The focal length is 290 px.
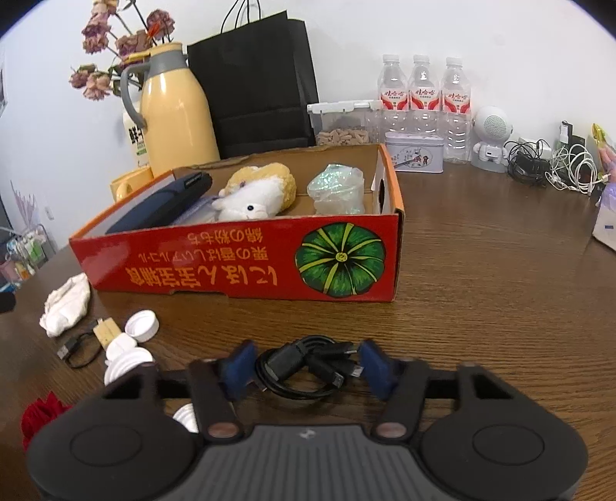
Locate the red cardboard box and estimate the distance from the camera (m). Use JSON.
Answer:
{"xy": [239, 262], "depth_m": 0.200}

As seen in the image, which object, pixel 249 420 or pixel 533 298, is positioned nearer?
pixel 249 420

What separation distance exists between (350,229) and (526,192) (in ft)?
1.33

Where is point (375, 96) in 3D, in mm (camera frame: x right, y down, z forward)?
(139, -380, 502)

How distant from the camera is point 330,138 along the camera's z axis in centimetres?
46.5

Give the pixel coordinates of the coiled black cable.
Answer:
(305, 368)

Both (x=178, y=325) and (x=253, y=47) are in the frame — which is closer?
(x=178, y=325)

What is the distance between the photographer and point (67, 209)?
40.59 inches

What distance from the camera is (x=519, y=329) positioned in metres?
0.16

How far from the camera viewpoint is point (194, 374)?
0.08 m

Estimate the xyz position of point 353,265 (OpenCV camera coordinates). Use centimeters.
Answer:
(2.9, -0.8, 18.5)

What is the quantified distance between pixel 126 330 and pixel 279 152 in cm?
28.9

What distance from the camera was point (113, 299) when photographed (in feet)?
0.83

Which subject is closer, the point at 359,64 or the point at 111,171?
the point at 359,64

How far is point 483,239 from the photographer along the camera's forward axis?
0.26 meters

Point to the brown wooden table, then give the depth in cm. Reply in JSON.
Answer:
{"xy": [481, 289], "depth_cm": 19.9}

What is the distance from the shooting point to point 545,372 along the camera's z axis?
128 millimetres

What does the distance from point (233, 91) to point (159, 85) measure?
15.9 centimetres

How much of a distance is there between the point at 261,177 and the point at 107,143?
86.3 cm

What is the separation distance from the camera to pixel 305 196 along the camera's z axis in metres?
0.39
